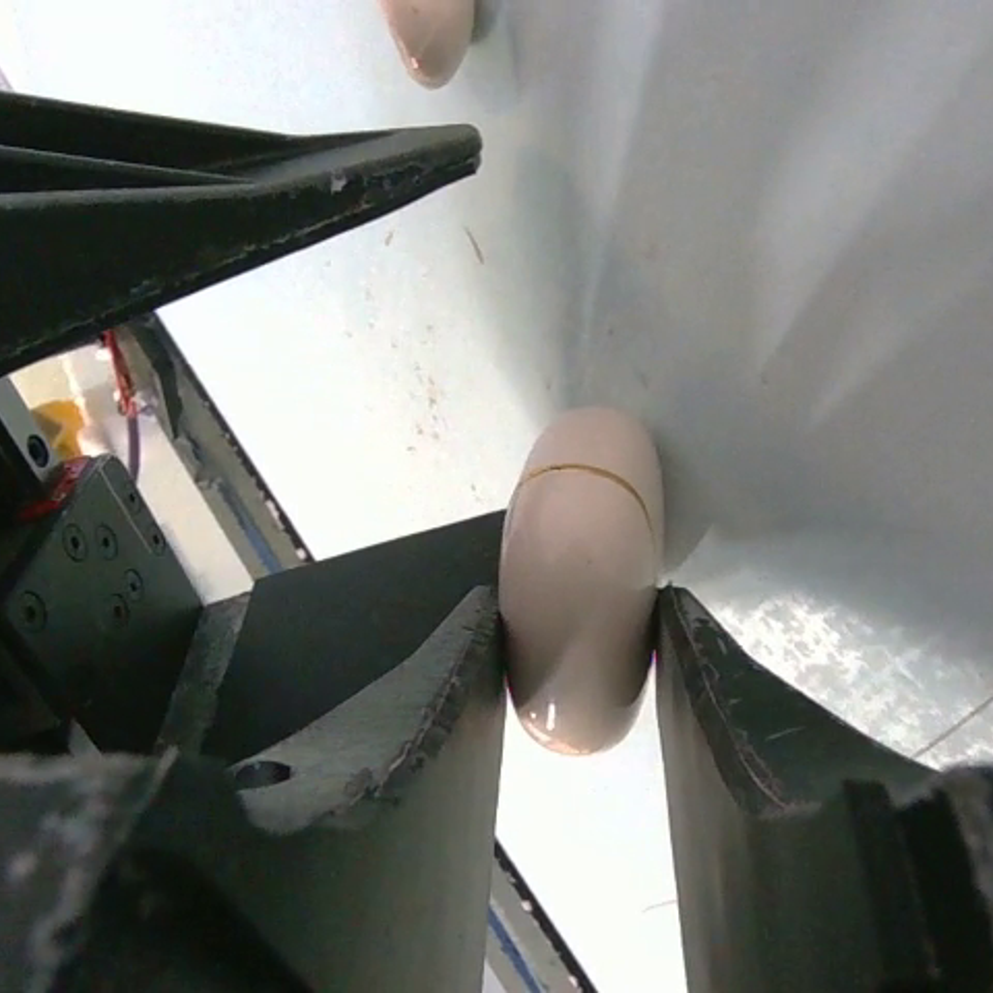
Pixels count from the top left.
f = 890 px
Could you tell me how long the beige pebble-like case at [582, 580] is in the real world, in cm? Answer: 5.4
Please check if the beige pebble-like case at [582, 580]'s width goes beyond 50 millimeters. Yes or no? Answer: No
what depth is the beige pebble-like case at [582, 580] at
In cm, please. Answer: 12.2
